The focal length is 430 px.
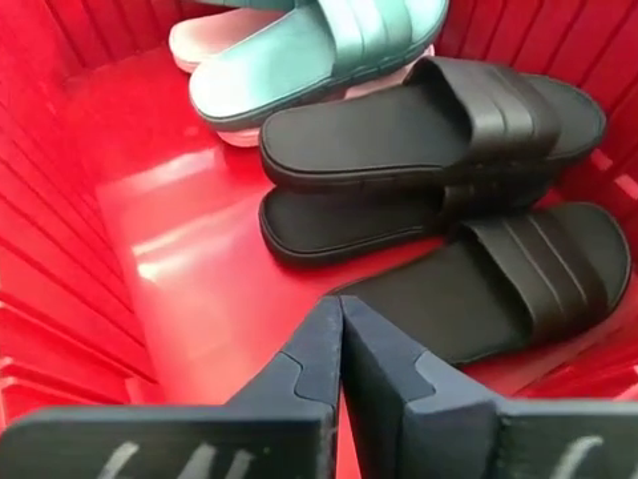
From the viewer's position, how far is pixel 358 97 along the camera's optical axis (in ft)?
1.107

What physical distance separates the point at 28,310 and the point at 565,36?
0.403 metres

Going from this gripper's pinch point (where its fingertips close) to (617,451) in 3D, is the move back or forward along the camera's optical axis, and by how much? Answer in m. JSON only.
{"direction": "back", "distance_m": 0.073}

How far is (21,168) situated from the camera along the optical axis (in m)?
0.244

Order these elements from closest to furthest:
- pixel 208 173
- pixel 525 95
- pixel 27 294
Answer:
pixel 27 294
pixel 525 95
pixel 208 173

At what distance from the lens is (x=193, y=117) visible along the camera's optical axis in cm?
46.2

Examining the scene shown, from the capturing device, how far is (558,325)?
30.4cm

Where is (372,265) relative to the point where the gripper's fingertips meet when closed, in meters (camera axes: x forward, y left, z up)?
(0.265, -0.040, -0.003)

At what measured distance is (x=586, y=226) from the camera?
0.344m

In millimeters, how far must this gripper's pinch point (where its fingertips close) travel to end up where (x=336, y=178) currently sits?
203

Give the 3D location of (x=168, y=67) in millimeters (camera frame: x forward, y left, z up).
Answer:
(503, 180, 205)

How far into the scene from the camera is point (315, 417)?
0.112 feet

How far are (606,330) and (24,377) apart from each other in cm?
38.6

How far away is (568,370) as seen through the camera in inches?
11.81

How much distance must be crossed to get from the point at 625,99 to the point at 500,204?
0.364 feet

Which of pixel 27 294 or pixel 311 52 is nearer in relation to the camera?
pixel 27 294

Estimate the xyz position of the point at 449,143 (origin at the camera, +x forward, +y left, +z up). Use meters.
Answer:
(0.309, -0.092, 0.068)

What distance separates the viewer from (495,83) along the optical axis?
30.2 cm

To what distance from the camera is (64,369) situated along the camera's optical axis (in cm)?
18.9

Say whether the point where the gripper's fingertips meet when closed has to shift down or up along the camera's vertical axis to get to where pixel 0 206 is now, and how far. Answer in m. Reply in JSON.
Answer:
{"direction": "up", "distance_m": 0.034}

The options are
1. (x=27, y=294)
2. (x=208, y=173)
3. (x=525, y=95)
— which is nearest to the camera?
(x=27, y=294)

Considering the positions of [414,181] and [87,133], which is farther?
[87,133]

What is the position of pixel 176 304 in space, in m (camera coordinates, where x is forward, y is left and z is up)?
(0.360, 0.122, -0.055)

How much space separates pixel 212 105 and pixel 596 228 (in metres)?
0.339

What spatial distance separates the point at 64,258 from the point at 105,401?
8.8cm

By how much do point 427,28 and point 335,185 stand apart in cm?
19.1
